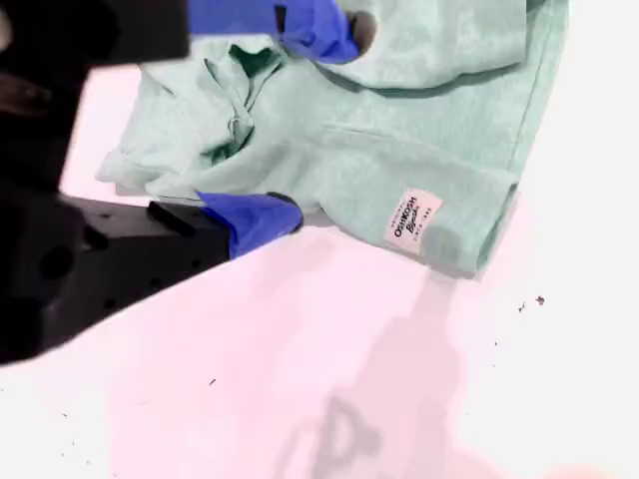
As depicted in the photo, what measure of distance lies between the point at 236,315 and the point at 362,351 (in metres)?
0.087

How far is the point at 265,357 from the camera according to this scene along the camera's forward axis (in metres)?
0.233

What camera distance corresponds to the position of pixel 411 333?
0.186 metres

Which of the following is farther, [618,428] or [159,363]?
[159,363]

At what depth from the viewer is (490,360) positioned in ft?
0.543

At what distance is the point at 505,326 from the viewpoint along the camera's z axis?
0.164 meters

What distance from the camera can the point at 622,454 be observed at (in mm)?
139

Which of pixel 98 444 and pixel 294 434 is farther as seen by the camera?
pixel 98 444

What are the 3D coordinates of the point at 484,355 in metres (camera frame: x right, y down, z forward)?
(0.055, 0.053, 0.167)

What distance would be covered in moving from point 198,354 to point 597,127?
0.242 m

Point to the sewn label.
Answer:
[411,214]

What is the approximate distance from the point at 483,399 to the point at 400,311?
4.8cm

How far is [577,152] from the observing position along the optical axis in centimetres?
15.6

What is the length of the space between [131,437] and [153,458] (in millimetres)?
26

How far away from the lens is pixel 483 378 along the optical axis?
166 mm

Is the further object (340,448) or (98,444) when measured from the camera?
(98,444)

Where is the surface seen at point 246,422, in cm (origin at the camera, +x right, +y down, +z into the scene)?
(-5.2, 11.4, 23.6)

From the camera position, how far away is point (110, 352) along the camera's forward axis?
0.315 m
